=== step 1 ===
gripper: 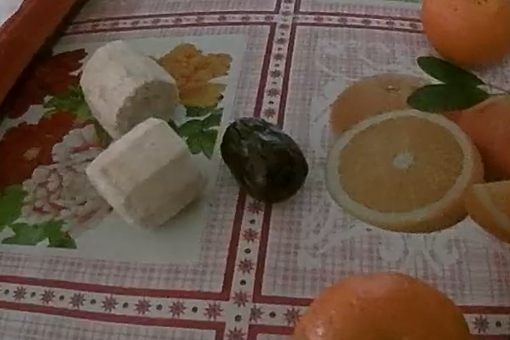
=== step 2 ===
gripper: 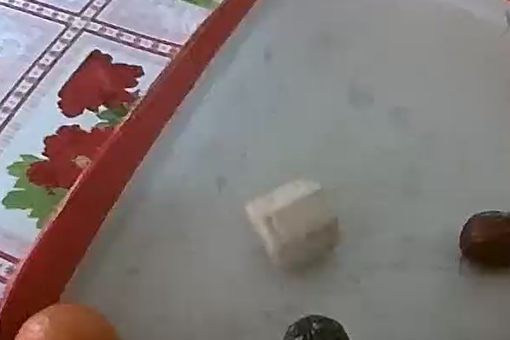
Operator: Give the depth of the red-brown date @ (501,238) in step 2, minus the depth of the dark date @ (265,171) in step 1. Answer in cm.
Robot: 4.0
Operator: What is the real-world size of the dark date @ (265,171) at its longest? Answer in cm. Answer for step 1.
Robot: 2.6
